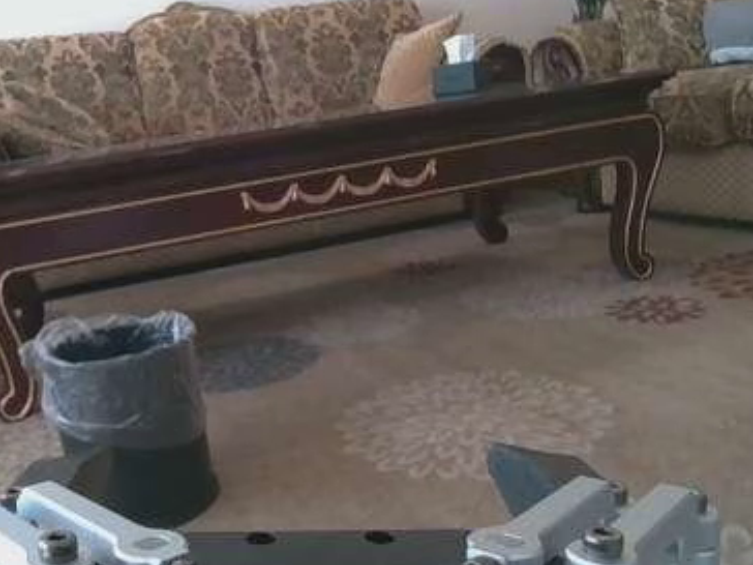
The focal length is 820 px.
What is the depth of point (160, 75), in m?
3.232
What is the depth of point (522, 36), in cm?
381.7
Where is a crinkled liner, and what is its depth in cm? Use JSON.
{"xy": [121, 385], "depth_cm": 105.4}
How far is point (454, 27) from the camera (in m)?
2.991
